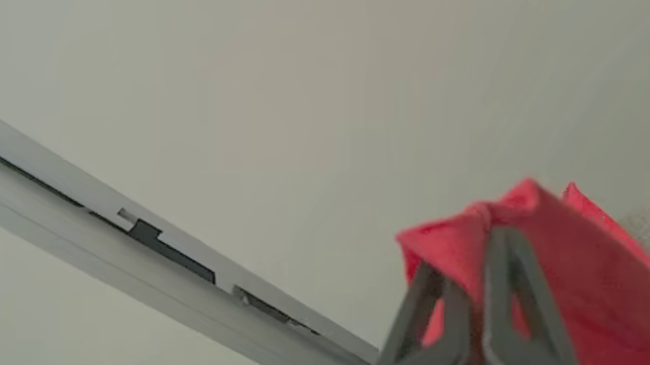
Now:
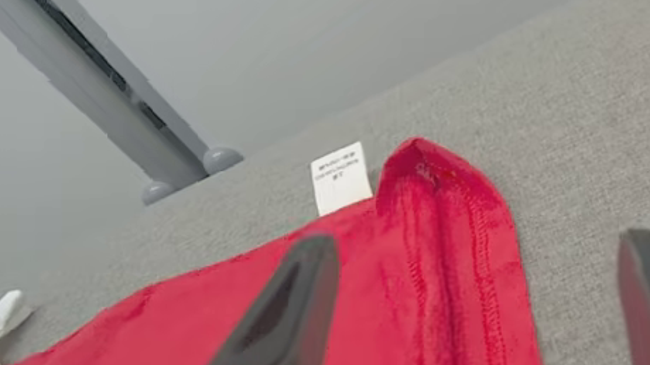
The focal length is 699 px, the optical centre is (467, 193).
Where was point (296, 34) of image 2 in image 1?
[442, 203]
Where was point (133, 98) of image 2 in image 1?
[300, 329]
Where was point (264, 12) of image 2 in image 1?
[402, 192]
